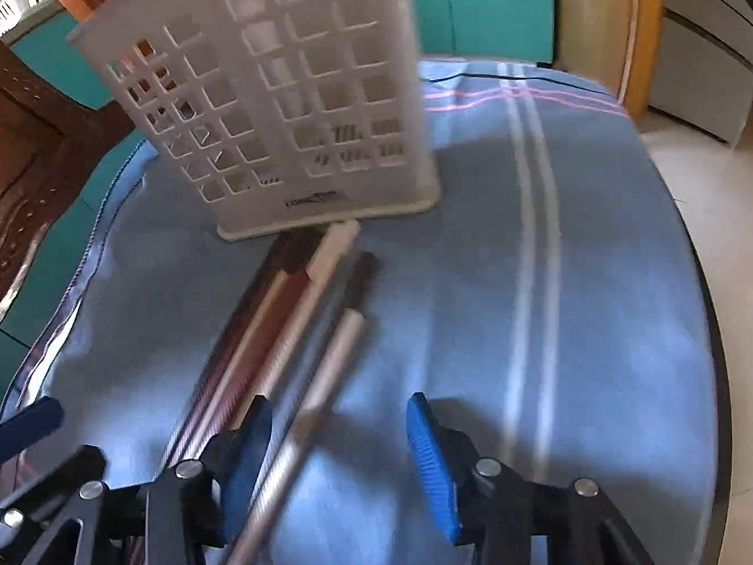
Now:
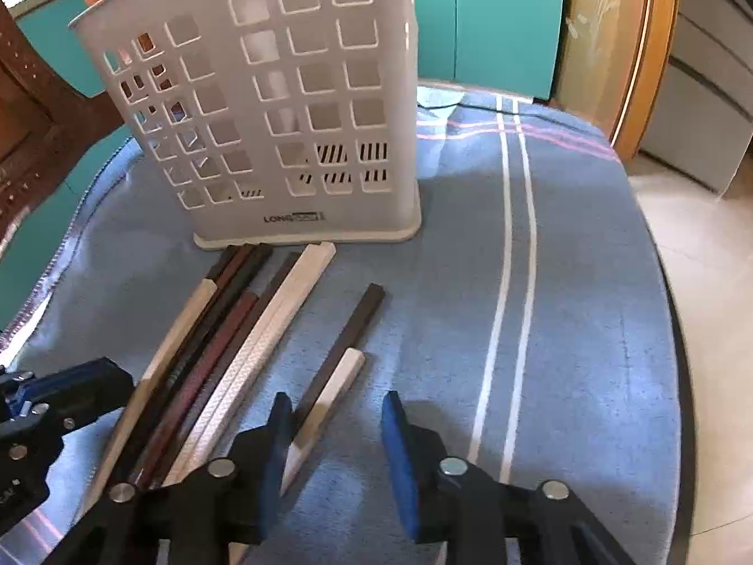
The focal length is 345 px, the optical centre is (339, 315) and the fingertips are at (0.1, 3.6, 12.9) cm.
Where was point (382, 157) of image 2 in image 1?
[395, 131]
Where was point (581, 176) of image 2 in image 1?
[593, 134]
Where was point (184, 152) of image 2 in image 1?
[200, 148]
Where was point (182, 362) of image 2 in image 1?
[217, 359]
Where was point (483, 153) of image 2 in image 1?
[492, 119]
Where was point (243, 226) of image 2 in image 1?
[265, 213]
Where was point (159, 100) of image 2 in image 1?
[168, 101]
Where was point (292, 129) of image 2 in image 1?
[303, 113]
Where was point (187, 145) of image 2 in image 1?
[201, 141]
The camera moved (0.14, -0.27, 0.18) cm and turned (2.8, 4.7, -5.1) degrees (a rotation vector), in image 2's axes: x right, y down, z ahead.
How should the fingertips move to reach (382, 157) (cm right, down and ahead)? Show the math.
In image 1: (395, 131)
Lens distortion: too large to triangulate
Estimated depth ≈ 13.8 cm
Right of the camera ≈ 1.9 cm
Down from the camera ≈ -6.9 cm
Offset = (right, down, depth) - fingertips = (1.9, -6.9, 13.8) - (0.1, 3.6, 12.9) = (1.8, -10.5, 0.9) cm
Between the fingers? no
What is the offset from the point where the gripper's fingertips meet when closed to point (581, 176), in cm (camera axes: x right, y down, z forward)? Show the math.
In image 1: (593, 134)
Lens distortion: too large to triangulate
Estimated depth ≈ 16.6 cm
Right of the camera ≈ 15.4 cm
Down from the camera ≈ -8.9 cm
Offset = (right, down, depth) - fingertips = (15.4, -8.9, 16.6) - (0.1, 3.6, 12.9) = (15.3, -12.5, 3.7) cm
Between the fingers? no
